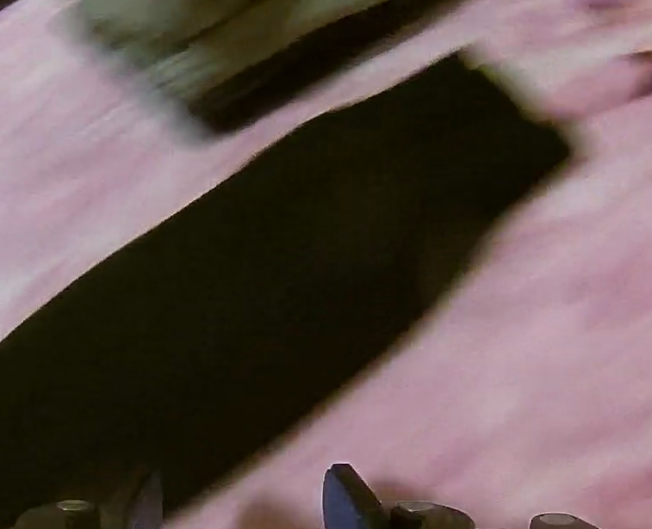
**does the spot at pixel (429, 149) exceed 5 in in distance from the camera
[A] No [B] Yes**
[B] Yes

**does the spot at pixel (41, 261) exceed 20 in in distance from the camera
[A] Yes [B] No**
[B] No

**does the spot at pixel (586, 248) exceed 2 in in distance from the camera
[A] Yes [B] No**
[A] Yes

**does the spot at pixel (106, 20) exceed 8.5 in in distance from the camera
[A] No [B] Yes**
[B] Yes

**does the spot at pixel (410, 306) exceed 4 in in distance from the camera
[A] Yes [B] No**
[A] Yes

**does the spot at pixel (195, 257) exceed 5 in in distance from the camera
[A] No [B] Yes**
[B] Yes

